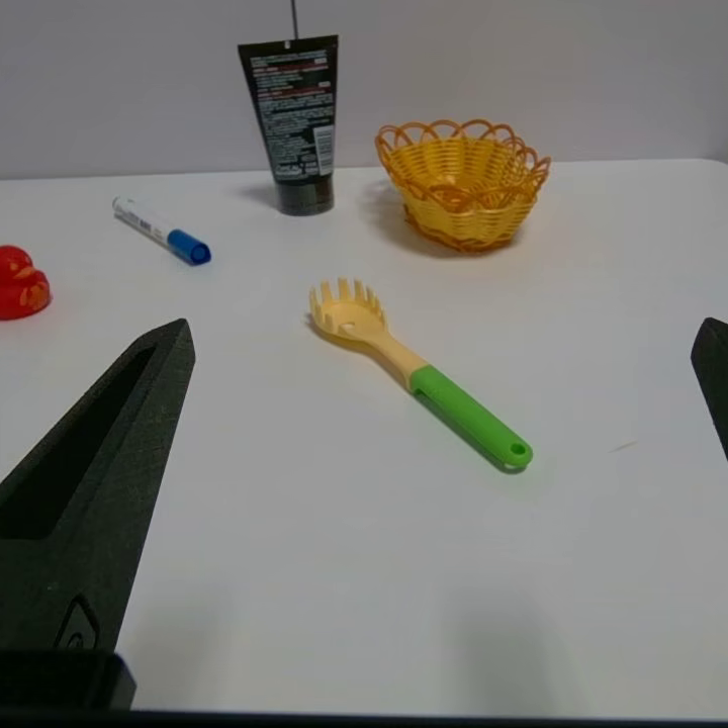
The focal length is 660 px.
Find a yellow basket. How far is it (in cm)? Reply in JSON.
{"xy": [466, 173], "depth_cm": 53.5}
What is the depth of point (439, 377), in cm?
32.1
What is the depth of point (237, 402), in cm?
33.8
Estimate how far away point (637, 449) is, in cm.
29.8
